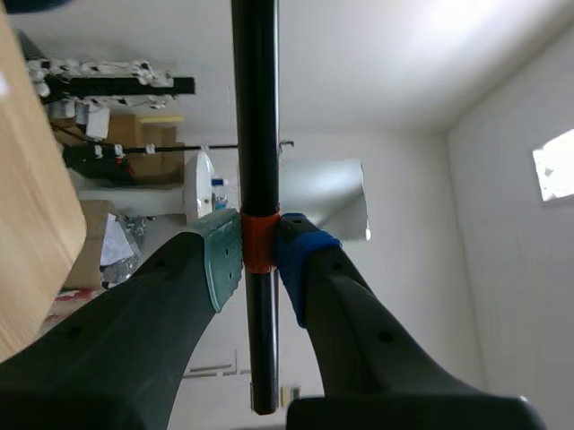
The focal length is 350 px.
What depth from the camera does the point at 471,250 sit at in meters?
2.63

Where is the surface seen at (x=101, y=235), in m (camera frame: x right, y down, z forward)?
(-1.006, 0.118, 1.838)

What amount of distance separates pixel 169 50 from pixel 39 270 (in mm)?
1560

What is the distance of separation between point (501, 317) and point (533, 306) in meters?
0.32

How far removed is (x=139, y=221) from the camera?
2153 millimetres

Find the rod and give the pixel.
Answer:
(255,108)

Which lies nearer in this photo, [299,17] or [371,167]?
[299,17]

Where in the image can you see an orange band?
[258,242]

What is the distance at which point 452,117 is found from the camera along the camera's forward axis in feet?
8.56

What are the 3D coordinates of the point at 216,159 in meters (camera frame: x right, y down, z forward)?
(-0.567, -0.403, 2.625)

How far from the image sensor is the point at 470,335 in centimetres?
262.2

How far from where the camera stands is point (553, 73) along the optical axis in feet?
5.93

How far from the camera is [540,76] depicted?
1891 millimetres

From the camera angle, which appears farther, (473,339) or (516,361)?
(473,339)

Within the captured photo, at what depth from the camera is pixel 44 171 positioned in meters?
0.46

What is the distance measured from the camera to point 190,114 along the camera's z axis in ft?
7.50

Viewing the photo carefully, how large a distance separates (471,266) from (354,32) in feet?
6.29

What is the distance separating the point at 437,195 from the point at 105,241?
7.729 ft

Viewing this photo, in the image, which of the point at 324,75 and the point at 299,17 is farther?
the point at 324,75
